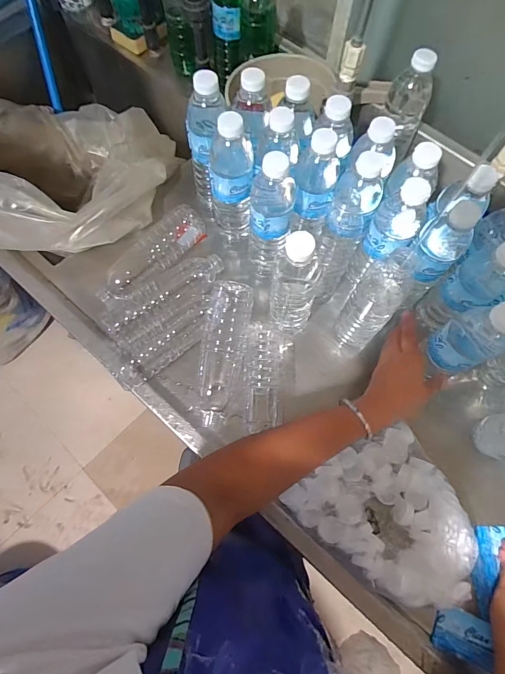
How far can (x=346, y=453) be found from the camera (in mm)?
485

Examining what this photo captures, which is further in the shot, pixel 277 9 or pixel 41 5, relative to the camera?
pixel 41 5

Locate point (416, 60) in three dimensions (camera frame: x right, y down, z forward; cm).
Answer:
(22.0, -36.7, 49.6)

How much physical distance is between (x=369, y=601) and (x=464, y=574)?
0.122 meters

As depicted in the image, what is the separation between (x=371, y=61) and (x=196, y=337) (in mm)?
565

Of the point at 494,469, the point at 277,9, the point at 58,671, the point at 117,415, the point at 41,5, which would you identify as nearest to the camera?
the point at 58,671

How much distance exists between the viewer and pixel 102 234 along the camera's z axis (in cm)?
55.8

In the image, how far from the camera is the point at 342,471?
47.1 centimetres

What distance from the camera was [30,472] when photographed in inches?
50.43

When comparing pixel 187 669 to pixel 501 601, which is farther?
pixel 501 601

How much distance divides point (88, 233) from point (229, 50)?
43.7 centimetres

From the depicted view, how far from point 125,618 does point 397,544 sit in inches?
14.78

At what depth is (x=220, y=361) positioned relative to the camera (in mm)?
512

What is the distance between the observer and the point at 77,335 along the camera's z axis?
565 millimetres

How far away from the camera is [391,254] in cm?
48.3

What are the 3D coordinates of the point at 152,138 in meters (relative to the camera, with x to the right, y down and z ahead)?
(-0.198, -0.391, 0.731)

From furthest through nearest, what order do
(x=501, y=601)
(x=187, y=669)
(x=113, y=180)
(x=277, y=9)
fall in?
(x=277, y=9), (x=113, y=180), (x=501, y=601), (x=187, y=669)

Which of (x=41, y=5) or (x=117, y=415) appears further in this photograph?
(x=117, y=415)

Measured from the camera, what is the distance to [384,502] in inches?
18.60

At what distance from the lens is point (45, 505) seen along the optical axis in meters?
1.269

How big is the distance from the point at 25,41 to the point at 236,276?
2.642 feet

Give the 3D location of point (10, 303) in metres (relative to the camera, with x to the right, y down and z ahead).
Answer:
(-0.836, -0.108, 1.241)

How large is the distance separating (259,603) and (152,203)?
596mm
